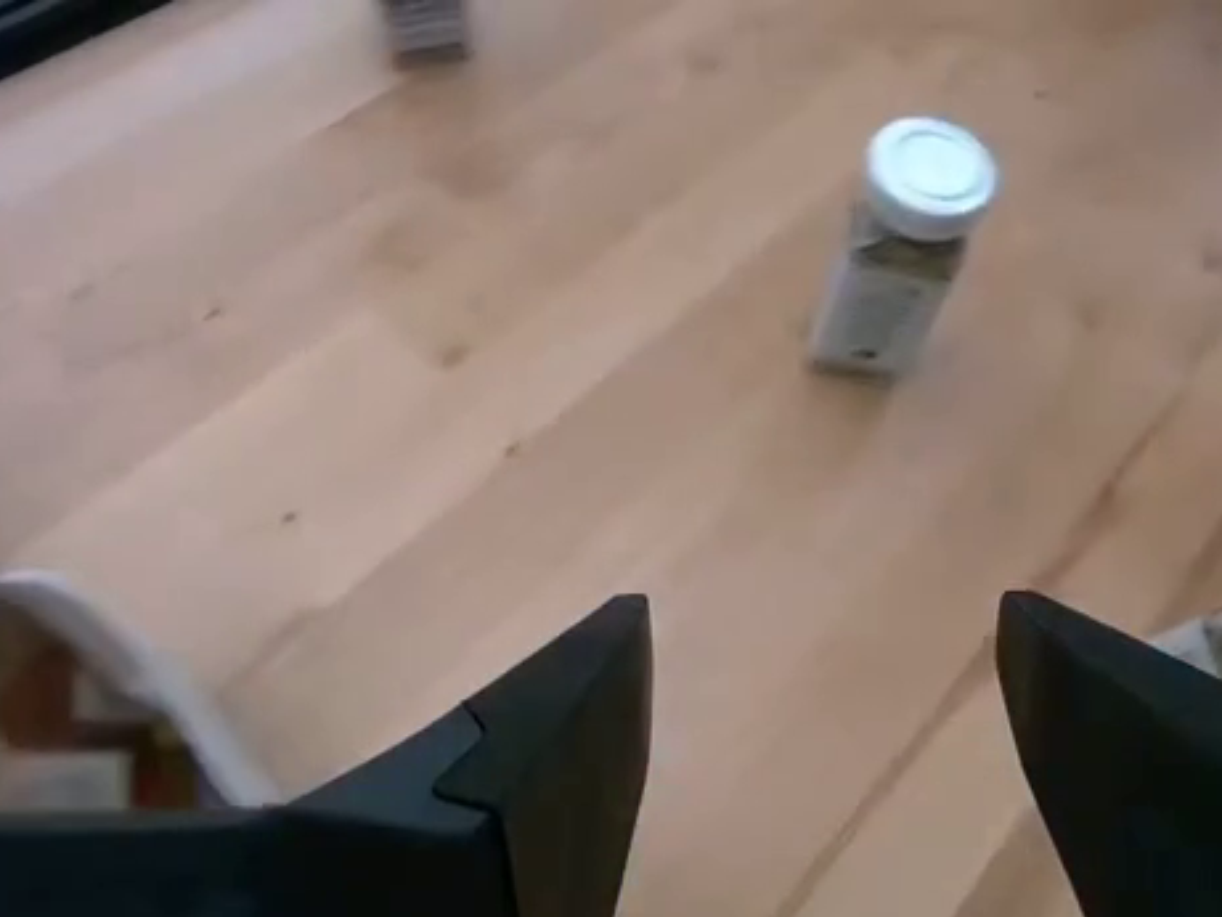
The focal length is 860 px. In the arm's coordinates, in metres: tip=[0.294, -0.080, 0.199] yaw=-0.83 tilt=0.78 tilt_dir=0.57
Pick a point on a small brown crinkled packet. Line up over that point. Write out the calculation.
Small brown crinkled packet: pixel (43, 716)
Spot straight below the gripper: (668, 783)
Error right in the picture ≈ -0.169 m
Error up in the picture ≈ 0.007 m
Picture right, in the arm's axes = (cos(yaw), sin(yaw)) = (cos(-0.83), sin(-0.83)) = (0.675, -0.738)
Picture up, in the arm's axes = (-sin(yaw), cos(yaw)) = (0.738, 0.675)
Move = error right · picture right + error up · picture up = -0.169 · (0.675, -0.738) + 0.007 · (0.738, 0.675) = (-0.109, 0.129) m
New position = tip + move = (0.294, -0.080) + (-0.109, 0.129) = (0.185, 0.049) m
Length of the move = √((-0.109)² + 0.129²) = 0.169 m
Lined up before the move (within 0.02 m)? 0.169 ≥ 0.02, so no
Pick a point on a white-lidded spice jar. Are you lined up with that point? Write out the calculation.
White-lidded spice jar: pixel (931, 176)
Spot straight below the gripper: (668, 783)
Error right in the picture ≈ 0.074 m
Error up in the picture ≈ 0.187 m
Picture right, in the arm's axes = (cos(yaw), sin(yaw)) = (cos(-0.83), sin(-0.83)) = (0.675, -0.738)
Picture up, in the arm's axes = (-sin(yaw), cos(yaw)) = (0.738, 0.675)
Move = error right · picture right + error up · picture up = 0.074 · (0.675, -0.738) + 0.187 · (0.738, 0.675) = (0.188, 0.072) m
New position = tip + move = (0.294, -0.080) + (0.188, 0.072) = (0.482, -0.008) m
Length of the move = √(0.188² + 0.072²) = 0.201 m
Lined up (within 0.02 m)? 0.201 ≥ 0.02, so no
